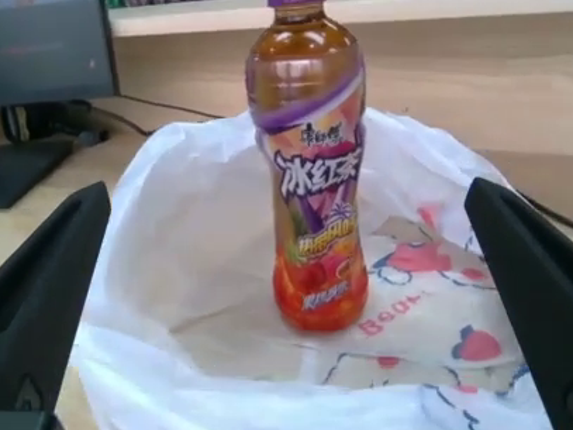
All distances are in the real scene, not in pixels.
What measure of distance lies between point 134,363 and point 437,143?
271 millimetres

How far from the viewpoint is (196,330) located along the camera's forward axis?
317 millimetres

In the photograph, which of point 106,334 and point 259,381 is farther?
point 259,381

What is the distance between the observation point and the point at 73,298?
0.313 ft

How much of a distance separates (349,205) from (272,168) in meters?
0.05

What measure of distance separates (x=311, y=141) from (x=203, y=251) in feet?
0.50

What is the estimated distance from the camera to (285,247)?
11.37 inches

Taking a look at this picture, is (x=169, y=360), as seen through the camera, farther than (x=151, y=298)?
No

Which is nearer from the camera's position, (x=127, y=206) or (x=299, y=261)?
(x=127, y=206)

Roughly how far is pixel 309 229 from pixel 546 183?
0.992 ft

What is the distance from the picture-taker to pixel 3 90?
508mm

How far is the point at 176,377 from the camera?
218 millimetres

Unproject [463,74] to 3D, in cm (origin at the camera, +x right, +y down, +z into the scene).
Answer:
(18.6, -14.9, 49.6)

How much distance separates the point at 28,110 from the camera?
26.58 inches

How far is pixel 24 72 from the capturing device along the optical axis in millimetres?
501

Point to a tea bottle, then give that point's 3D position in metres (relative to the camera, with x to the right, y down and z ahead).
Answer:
(313, 158), at (0.013, -0.029, 0.241)

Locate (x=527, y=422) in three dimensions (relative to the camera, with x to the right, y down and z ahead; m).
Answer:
(0.108, 0.094, 0.214)

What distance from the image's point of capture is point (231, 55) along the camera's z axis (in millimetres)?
576

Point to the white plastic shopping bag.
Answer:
(231, 370)
